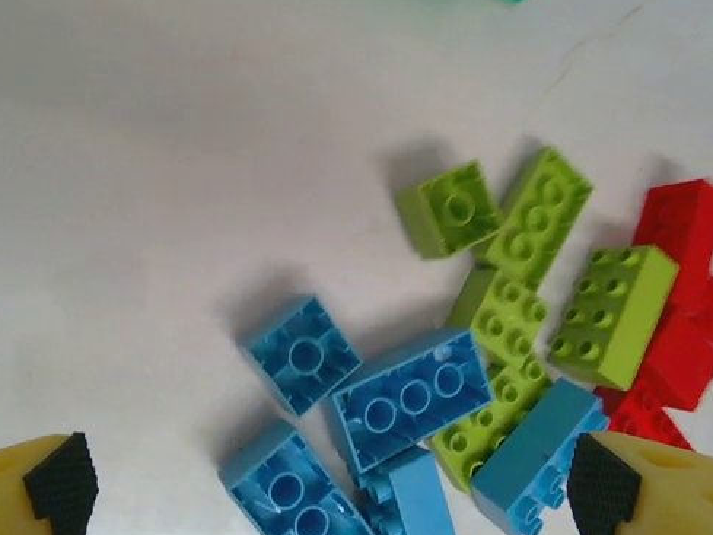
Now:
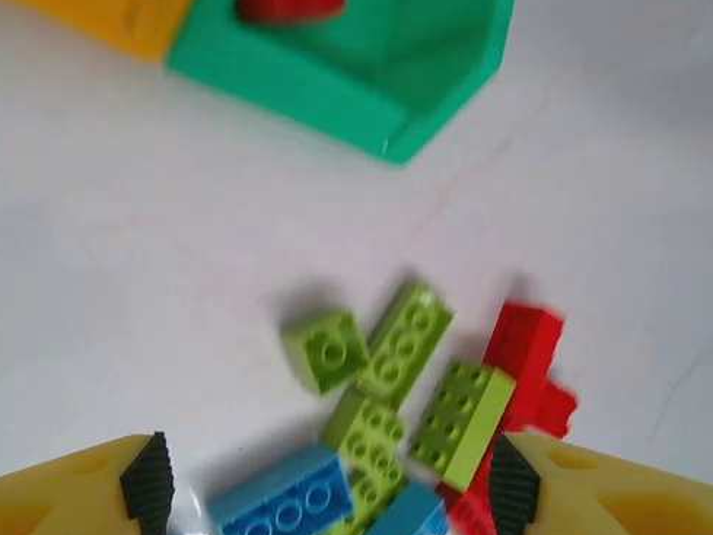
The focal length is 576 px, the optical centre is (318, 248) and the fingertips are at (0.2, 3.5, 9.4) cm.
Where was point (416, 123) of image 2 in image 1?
out of view
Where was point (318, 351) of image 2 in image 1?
[442, 203]
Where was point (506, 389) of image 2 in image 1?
[667, 272]
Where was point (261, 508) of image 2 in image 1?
[383, 385]
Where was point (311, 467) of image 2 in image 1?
[439, 341]
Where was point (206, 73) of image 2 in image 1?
out of view
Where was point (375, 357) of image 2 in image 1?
[503, 230]
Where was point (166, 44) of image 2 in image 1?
out of view
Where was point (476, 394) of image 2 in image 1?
[629, 276]
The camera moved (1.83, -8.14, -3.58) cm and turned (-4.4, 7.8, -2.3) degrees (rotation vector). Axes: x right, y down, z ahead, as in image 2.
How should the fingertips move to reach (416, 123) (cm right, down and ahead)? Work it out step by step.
Same point in image 1: out of view, so can't triangulate
Depth ≈ 25.6 cm
Right of the camera = (x − centre x) × depth / focal length = (416 − 318) × 25.6 / 576 = 4.4 cm
Down from the camera = (y − centre y) × depth / focal length = (123 − 248) × 25.6 / 576 = -5.6 cm
From the fingertips = (right, down, depth) − fingertips = (4.4, -5.6, 25.6) − (0.2, 3.5, 9.4) = (4.2, -9.1, 16.2) cm
Between the fingers? no
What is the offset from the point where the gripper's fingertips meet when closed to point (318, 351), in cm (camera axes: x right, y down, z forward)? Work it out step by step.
Same point in image 1: (442, 203)
Lens distortion: small
Corrected for the turn = (442, 203) rotated by (4.4, -7.8, 2.3) degrees = (365, 163)
Disparity in y = 163 − 351 = -188 px
Pixels from centre = 163 − 248 = -85 px
Depth = (focal length × move down − pixels from centre × move ahead) / disparity = (576 × (-8.14) − (-85) × (-3.58)) / (-188) = (-4688.64 − 304.3) / (-188) = -4992.94 / (-188) = 26.6 cm
Right of the camera = (x − centre x) × depth / focal length = (318 − 318) × 26.6 / 576 = 0.0 cm
Down from the camera = (y − centre y) × depth / focal length = (351 − 248) × 26.6 / 576 = 4.8 cm
From the fingertips = (right, down, depth) − fingertips = (0.0, 4.8, 26.6) − (0.2, 3.5, 9.4) = (-0.2, 1.3, 17.2) cm
Between the fingers? no
